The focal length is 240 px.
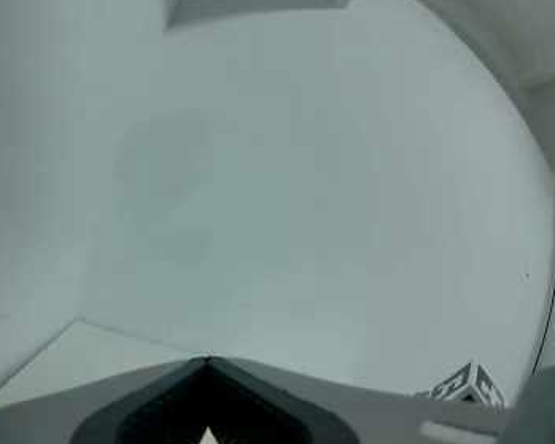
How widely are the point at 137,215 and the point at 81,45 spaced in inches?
14.06

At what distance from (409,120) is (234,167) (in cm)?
67.5

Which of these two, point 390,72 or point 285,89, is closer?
point 285,89

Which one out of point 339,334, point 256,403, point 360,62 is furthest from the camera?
point 360,62

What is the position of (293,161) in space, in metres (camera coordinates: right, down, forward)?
(0.044, -0.158, 0.638)

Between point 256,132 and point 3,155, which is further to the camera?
point 256,132

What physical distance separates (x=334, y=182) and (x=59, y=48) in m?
0.654

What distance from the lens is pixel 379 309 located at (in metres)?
0.732

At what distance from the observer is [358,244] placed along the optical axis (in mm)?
704

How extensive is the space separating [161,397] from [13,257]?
32.4cm

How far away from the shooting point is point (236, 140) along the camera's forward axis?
582 mm

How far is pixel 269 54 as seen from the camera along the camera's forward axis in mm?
638

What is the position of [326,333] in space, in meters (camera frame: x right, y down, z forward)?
(0.151, 0.312, 0.656)

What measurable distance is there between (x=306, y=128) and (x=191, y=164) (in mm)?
328

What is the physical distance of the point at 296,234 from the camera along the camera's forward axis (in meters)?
0.629

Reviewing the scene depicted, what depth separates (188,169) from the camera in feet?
1.749

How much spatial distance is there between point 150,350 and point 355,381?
0.645 meters

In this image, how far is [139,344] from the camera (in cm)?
44.0

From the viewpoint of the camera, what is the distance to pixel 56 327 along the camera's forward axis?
31.8cm

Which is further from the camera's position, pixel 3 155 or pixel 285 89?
pixel 285 89

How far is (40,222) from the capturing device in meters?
0.241

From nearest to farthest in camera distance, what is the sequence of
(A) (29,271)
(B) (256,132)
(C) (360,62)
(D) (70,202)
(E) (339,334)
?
1. (A) (29,271)
2. (D) (70,202)
3. (B) (256,132)
4. (E) (339,334)
5. (C) (360,62)

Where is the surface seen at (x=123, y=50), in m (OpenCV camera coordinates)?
(-0.275, -0.349, 0.354)
